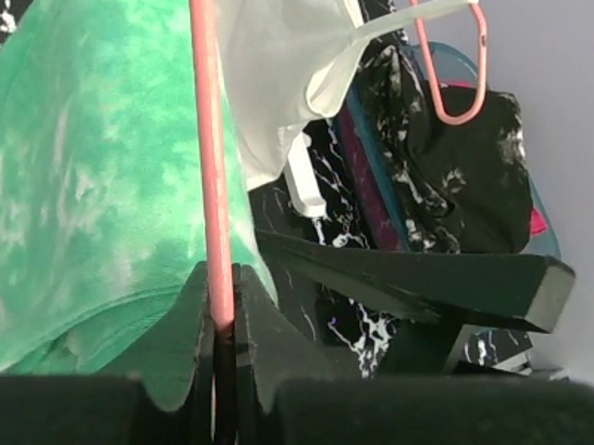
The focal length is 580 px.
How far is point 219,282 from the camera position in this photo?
0.358 ft

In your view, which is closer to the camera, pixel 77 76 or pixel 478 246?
pixel 77 76

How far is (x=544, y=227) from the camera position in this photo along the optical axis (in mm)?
776

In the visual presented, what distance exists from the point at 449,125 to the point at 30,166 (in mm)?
596

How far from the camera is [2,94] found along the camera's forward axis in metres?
0.224

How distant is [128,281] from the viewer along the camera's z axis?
168mm

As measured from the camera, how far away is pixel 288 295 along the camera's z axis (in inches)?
4.56

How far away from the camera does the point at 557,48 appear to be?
2.456ft

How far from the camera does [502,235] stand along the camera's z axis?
727 mm

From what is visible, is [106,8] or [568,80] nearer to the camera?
[106,8]

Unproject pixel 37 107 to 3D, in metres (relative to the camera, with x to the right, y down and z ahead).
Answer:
(-0.098, -0.044, 0.210)

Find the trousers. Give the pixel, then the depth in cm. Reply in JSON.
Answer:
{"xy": [97, 168], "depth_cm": 18.1}

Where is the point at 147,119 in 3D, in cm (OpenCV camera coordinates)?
(-5.0, -3.4, 18.7)

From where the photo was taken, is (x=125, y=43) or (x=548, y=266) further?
(x=125, y=43)

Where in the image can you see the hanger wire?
(207, 138)

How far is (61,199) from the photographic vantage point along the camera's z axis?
186 mm

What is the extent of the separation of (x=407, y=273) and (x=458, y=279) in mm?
20

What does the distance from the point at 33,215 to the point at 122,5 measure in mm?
83

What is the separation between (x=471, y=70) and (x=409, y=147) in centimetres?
22.3
